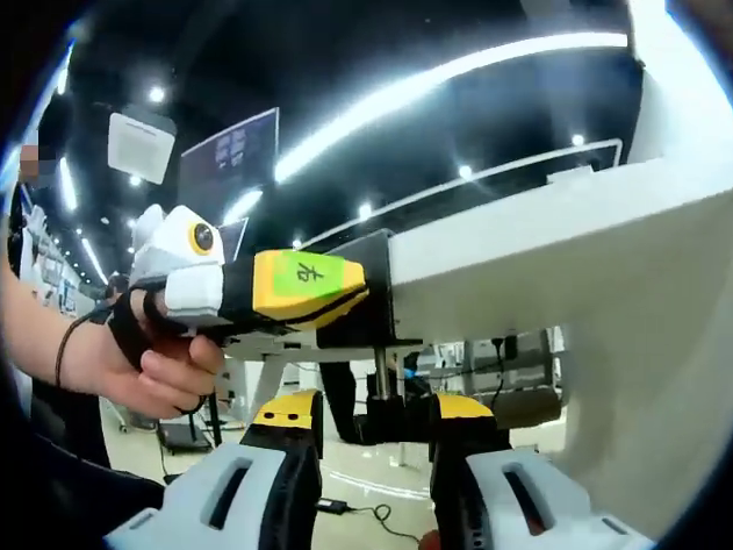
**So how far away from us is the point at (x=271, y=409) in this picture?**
0.08 m

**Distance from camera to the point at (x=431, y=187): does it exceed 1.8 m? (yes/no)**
yes

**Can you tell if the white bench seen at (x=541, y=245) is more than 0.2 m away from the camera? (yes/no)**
no

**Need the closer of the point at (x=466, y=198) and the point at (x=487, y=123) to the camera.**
the point at (x=487, y=123)

